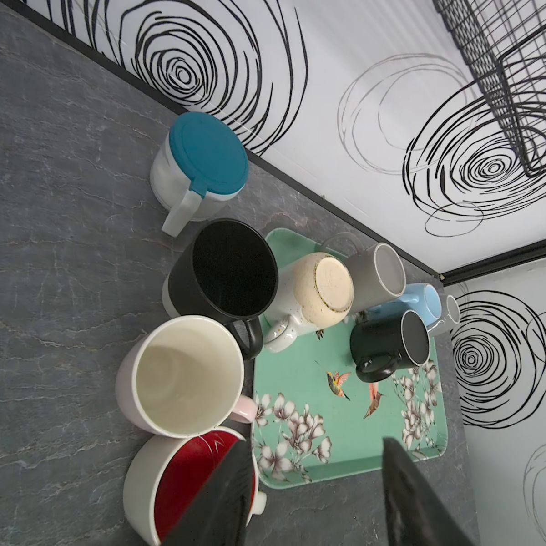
**Question:** Is the white mug near (313, 300) on the gripper's line, within 4 centimetres? Return a boolean.
**Answer:** false

**Question:** How far is the tall grey mug near (373, 266) laterally from where the fingertips are? [centimetres] Round it.
**Answer:** right 8 centimetres

**Question:** Question for the scene: gripper goes 13 centimetres ahead in its facing direction — is the tall grey mug near (373, 266) still beyond it? Return a boolean.
**Answer:** true

**Question:** my fingertips and the tray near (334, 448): how far apart? [centimetres] Round it.
**Answer:** roughly 37 centimetres

**Question:** In the direction the fingers point, how far is the white mug near (313, 300) ahead of the jaws? [centimetres] Round it.
**Answer:** roughly 24 centimetres

